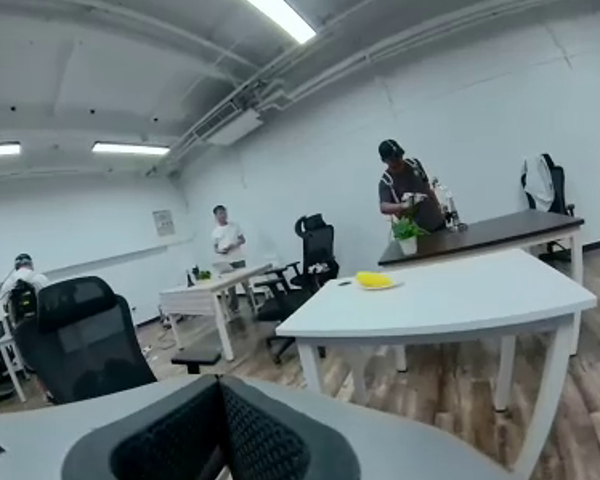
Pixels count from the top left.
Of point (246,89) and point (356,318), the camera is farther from point (246,89).
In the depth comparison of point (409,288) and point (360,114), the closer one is point (409,288).
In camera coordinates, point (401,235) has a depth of 1.50 metres.
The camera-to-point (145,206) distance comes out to 4.31 metres.
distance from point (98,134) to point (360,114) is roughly 3.75 metres
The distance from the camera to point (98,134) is 2.57 metres.
